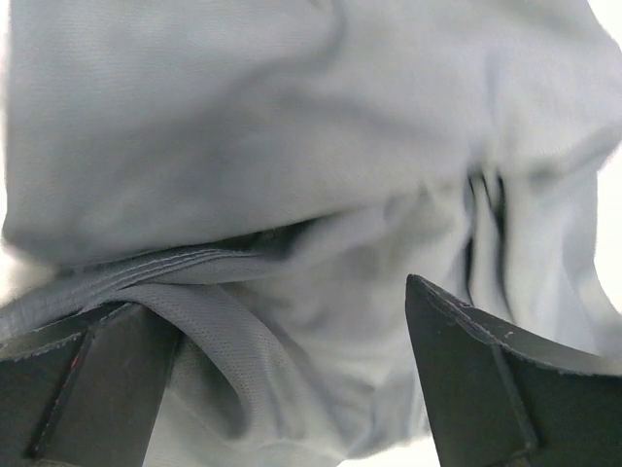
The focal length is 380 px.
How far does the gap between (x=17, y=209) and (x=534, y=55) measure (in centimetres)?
22.9

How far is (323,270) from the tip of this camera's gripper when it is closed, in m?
0.03

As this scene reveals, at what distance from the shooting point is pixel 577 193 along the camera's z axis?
0.775ft

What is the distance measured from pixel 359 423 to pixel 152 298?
5.53 inches

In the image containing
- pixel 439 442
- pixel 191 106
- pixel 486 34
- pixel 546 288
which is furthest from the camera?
pixel 546 288

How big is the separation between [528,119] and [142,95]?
0.593 ft

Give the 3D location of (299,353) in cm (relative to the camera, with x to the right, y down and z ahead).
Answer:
(-0.4, 5.4, 17.3)

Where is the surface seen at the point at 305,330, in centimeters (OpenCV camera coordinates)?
(-0.2, 4.3, 17.3)

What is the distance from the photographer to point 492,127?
18.6 centimetres

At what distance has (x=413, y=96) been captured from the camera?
0.538ft

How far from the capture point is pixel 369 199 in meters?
0.17

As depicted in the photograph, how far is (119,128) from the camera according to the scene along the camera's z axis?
121 mm

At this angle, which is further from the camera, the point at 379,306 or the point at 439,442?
the point at 379,306

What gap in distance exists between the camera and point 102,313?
3.87 inches

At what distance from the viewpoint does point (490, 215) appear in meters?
0.21

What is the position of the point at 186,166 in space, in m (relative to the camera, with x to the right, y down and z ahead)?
(-0.044, -0.025, 0.137)

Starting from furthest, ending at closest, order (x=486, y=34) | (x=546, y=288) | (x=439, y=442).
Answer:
(x=546, y=288) → (x=486, y=34) → (x=439, y=442)

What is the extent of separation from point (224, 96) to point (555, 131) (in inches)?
6.88

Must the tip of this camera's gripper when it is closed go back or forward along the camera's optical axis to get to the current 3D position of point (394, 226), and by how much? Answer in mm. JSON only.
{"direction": "forward", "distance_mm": 34}

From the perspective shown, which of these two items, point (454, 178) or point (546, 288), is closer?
point (454, 178)

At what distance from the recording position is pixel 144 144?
0.416 ft

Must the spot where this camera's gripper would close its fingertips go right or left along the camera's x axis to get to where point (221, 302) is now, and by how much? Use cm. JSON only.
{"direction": "left", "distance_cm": 2.8}

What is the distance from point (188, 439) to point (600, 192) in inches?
11.69

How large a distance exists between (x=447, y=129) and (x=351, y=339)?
107 mm

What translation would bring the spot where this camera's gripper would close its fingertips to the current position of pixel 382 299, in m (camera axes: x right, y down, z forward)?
(0.041, 0.013, 0.037)

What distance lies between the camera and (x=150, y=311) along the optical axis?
0.12 metres

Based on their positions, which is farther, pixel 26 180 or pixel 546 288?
pixel 546 288
